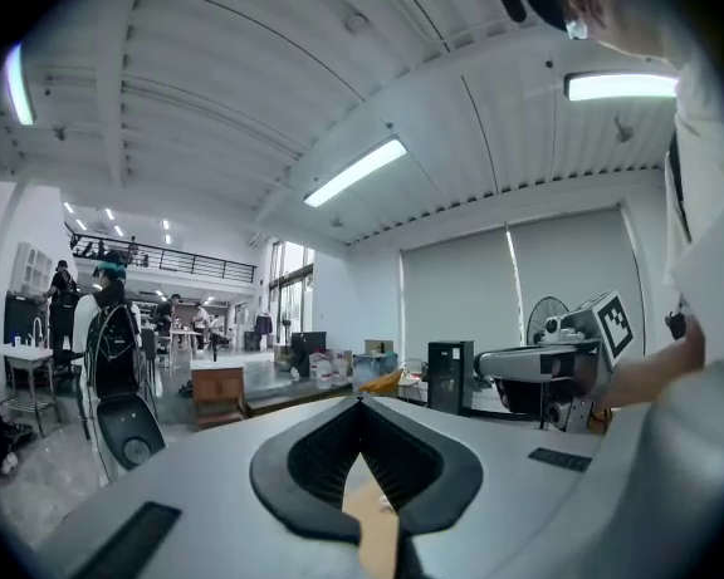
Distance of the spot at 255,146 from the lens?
Roughly 162 cm
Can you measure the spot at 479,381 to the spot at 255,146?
Roughly 405 cm
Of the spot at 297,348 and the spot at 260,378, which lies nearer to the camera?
The spot at 260,378
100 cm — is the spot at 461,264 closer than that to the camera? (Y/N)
N
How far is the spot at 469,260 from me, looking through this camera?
Roughly 281 cm
